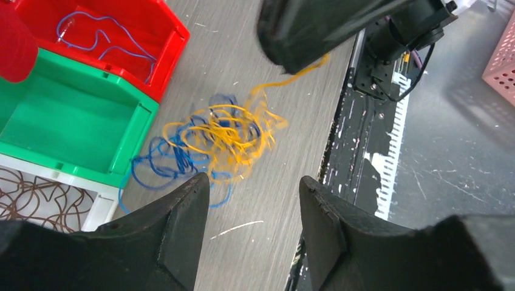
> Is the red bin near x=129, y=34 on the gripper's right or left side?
Left.
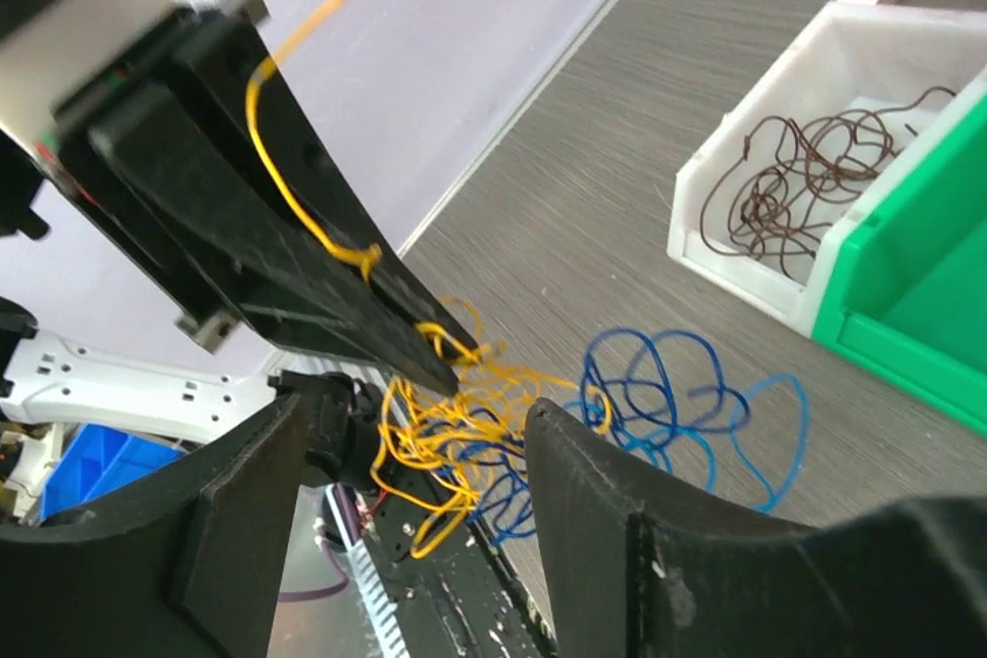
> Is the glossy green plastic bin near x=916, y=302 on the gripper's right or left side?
Right.
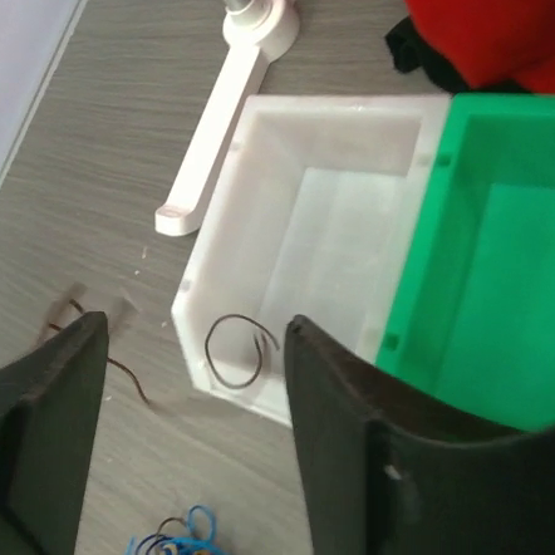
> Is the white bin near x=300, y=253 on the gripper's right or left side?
Right.
